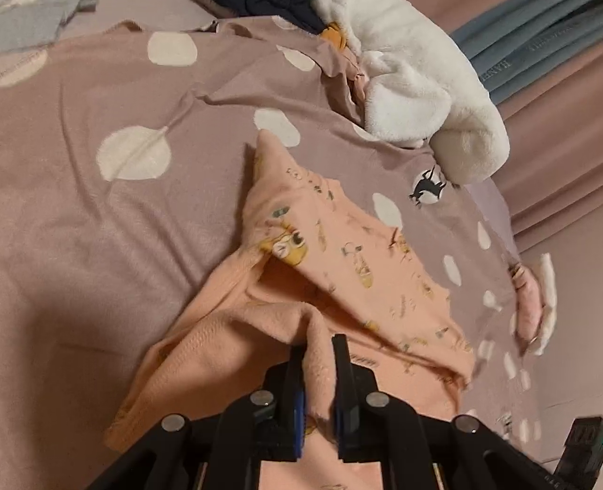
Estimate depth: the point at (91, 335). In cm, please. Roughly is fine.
11 cm
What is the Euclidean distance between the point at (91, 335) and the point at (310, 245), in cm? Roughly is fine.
13 cm
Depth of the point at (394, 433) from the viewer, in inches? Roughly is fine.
2 in
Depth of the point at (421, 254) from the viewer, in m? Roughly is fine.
0.41 m
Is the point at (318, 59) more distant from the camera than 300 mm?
yes
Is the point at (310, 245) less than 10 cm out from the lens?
no
